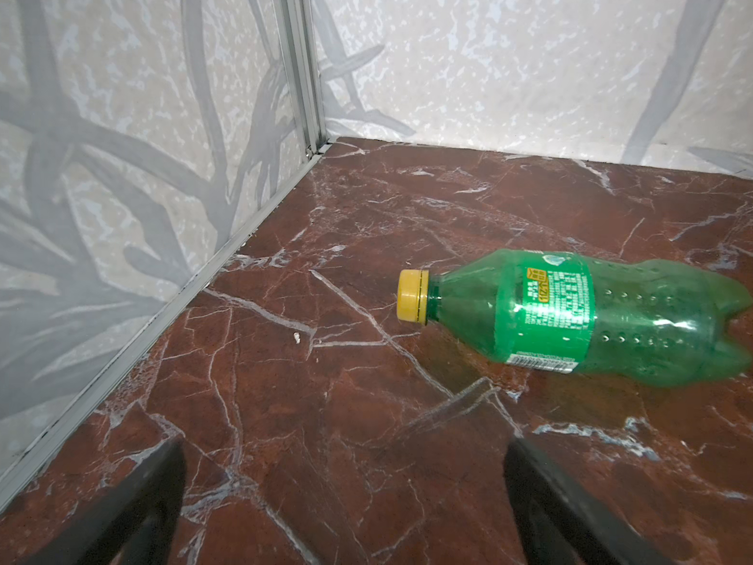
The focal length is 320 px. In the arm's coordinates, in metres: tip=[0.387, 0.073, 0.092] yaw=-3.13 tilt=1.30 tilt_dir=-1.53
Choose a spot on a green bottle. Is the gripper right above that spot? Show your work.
Green bottle: at (554, 311)
Going straight down, the gripper lands at: (357, 533)
Error right in the picture ≈ 0.102 m
Error up in the picture ≈ 0.071 m
Picture right, in the arm's axes = (cos(yaw), sin(yaw)) = (cos(-3.13), sin(-3.13)) = (-1.000, -0.012)
Picture up, in the arm's axes = (-sin(yaw), cos(yaw)) = (0.012, -1.000)
Move = error right · picture right + error up · picture up = 0.102 · (-1.000, -0.012) + 0.071 · (0.012, -1.000) = (-0.101, -0.072) m
New position = tip + move = (0.387, 0.073) + (-0.101, -0.072) = (0.286, 0.001) m
Length of the move = √((-0.101)² + (-0.072)²) = 0.124 m
Lined up (within 0.02 m)? 0.124 ≥ 0.02, so no
